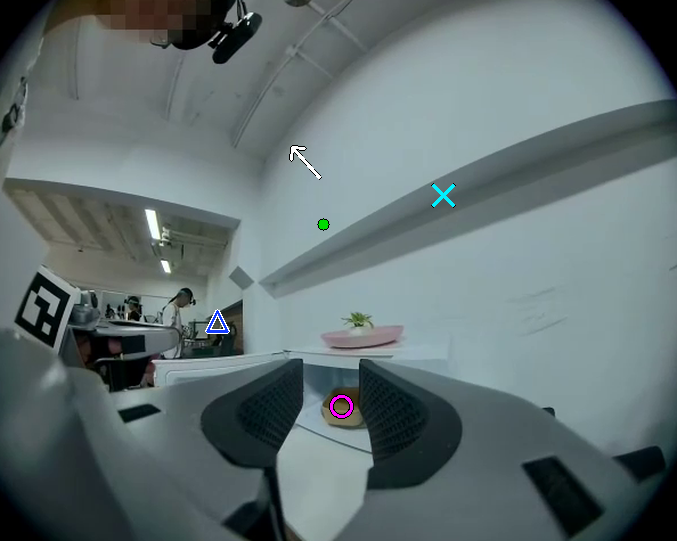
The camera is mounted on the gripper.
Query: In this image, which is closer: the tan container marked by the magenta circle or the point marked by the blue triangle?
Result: tan container marked by the magenta circle
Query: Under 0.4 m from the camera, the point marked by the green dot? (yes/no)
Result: No
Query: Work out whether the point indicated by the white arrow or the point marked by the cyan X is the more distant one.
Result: point indicated by the white arrow
